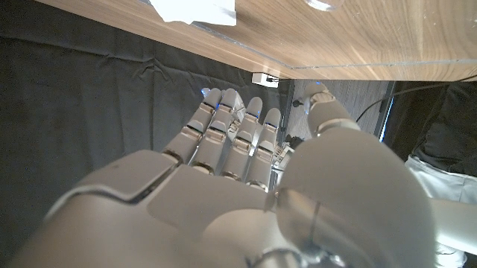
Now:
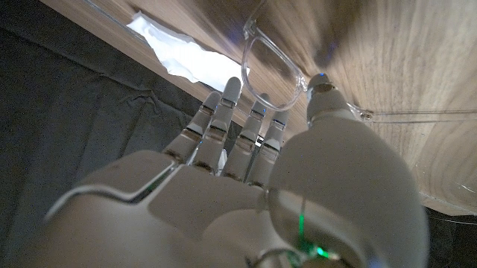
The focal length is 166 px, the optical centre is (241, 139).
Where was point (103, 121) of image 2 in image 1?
[127, 100]
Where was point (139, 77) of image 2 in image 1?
[139, 48]
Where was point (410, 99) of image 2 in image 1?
out of view
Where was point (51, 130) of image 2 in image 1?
[92, 119]
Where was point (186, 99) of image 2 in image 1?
[187, 57]
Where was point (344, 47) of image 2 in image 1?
out of view
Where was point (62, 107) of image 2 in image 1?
[91, 96]
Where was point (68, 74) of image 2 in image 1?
[82, 64]
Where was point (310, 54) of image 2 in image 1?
out of view
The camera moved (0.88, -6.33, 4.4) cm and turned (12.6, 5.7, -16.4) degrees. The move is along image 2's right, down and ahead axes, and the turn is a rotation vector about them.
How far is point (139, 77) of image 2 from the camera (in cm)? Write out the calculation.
Match in image 1: (139, 48)
Lens distortion: small, but non-square pixels can throw off triangulation
Estimated depth: about 51.6 cm
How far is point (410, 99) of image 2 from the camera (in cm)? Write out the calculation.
Match in image 1: out of view, so can't triangulate
Estimated depth: about 12.3 cm
